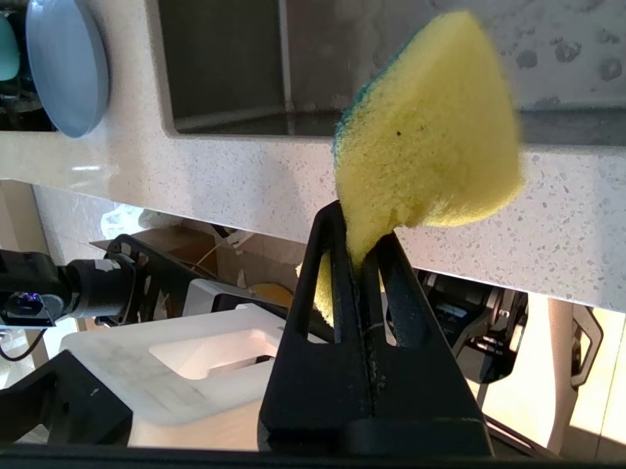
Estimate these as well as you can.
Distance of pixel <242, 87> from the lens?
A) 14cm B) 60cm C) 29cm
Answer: B) 60cm
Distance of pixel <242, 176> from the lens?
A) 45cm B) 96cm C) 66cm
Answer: A) 45cm
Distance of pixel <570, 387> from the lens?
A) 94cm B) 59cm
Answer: A) 94cm
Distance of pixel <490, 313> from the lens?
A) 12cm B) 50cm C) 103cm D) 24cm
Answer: C) 103cm
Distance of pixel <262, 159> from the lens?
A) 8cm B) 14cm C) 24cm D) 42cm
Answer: D) 42cm
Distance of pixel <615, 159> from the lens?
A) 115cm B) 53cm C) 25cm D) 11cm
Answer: C) 25cm
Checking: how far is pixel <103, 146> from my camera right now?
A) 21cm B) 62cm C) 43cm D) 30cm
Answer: B) 62cm
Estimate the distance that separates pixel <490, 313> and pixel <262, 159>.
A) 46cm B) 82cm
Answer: B) 82cm
